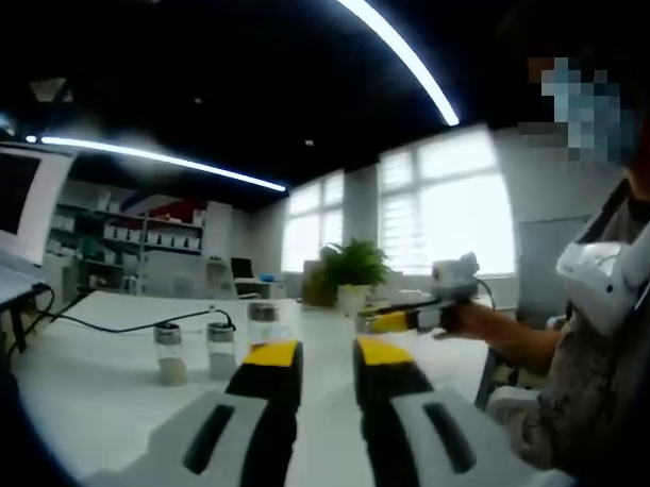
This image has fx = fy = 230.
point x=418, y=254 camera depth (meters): 2.49
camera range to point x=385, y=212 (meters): 2.93
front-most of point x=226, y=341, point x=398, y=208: point x=226, y=341
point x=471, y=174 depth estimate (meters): 2.06
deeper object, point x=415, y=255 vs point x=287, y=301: point x=415, y=255
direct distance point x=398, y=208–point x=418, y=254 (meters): 0.67
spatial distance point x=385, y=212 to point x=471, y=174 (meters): 1.27
